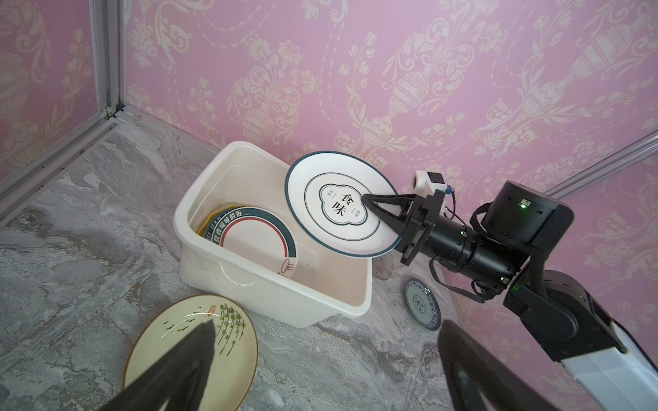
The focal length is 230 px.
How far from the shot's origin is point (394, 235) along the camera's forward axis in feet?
1.05

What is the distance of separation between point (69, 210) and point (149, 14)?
382 mm

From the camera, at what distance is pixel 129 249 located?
403 mm

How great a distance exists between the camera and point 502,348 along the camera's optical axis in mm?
730

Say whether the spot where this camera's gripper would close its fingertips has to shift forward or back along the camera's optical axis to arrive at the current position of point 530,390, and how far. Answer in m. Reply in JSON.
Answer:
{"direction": "back", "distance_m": 0.034}

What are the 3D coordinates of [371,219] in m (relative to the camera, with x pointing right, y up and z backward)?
(0.066, -0.024, -0.339)

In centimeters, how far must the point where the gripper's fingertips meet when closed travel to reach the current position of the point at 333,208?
23.9

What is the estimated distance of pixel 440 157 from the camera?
2.222 feet

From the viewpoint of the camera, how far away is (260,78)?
54.2 cm

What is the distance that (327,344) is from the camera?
1.650ft

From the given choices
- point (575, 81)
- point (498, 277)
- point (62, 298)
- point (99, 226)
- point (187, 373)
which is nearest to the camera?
point (187, 373)

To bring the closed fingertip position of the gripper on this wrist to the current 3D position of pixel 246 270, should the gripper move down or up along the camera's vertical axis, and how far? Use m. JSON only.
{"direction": "down", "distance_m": 0.035}

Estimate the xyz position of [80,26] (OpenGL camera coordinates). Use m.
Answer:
(-0.450, 0.299, -0.421)

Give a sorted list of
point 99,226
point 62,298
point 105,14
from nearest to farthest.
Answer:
1. point 62,298
2. point 99,226
3. point 105,14

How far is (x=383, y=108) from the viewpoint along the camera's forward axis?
58.4 centimetres

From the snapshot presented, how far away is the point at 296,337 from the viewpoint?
47.5cm

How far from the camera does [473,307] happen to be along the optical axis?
2.758ft

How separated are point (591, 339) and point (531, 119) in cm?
56.4

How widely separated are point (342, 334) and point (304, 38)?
2.022 ft

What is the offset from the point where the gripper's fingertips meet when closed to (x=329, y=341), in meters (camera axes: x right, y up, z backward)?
(0.008, -0.237, -0.415)

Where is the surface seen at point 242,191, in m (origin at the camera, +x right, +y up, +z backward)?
(-0.184, 0.022, -0.508)

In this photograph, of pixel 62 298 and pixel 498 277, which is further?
pixel 62 298

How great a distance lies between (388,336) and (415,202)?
16.88 inches

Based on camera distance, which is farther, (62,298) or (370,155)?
(370,155)

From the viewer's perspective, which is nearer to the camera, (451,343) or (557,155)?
(451,343)

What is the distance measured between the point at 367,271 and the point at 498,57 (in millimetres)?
516

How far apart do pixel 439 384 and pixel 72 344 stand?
29.78 inches
